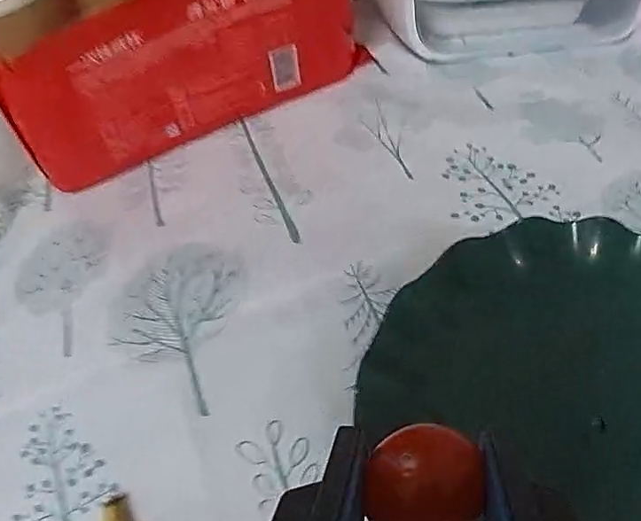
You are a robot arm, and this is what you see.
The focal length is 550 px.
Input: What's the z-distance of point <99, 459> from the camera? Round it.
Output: approx. 11 inches
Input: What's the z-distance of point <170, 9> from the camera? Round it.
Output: approx. 13 inches
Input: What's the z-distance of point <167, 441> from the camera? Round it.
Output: approx. 11 inches
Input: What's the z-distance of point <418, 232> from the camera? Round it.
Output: approx. 13 inches
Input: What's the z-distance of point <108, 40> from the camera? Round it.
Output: approx. 13 inches
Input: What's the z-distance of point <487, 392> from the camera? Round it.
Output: approx. 10 inches
